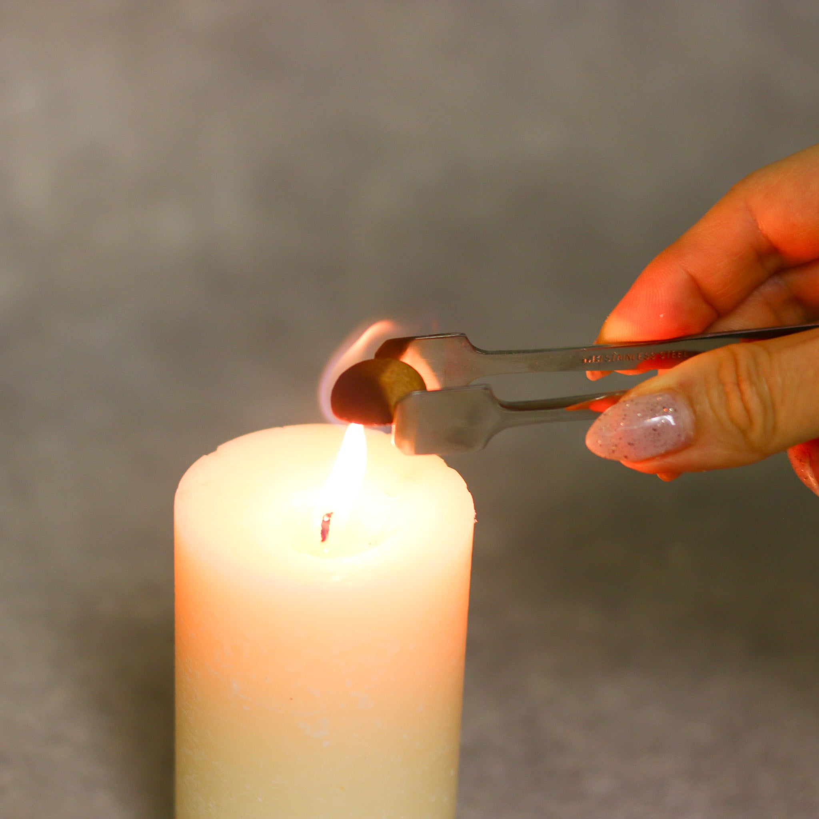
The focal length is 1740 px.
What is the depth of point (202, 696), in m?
0.324
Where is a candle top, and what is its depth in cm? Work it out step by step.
Position in the image: (291, 500)
Opposite edges: (178, 500), (472, 508)
Size in pixels = √((472 - 178)² + (508 - 500)²) = 294 px
Physical size ≈ 5.5 cm
Distance from the camera = focal length · physical size / size in pixels = 1740 · 5.5 / 294 = 32.6 cm
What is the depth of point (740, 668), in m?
0.413
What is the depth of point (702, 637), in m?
0.420
